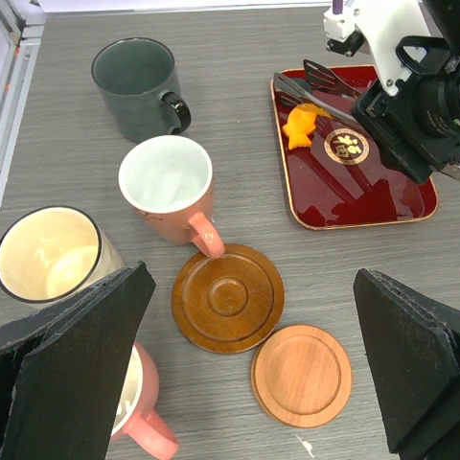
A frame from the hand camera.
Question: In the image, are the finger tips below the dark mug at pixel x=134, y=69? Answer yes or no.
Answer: yes

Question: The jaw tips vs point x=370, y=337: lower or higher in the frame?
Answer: higher

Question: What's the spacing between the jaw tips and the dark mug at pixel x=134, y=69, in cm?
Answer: 39.0 cm

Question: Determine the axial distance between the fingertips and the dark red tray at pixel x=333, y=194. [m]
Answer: 0.231 m

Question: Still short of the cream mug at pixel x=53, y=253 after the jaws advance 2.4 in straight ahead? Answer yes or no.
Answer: yes

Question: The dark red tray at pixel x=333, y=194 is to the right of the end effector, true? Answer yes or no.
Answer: yes

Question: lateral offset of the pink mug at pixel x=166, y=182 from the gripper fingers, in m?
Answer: left 0.090 m

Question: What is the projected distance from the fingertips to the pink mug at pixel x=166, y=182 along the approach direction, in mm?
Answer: 202 mm

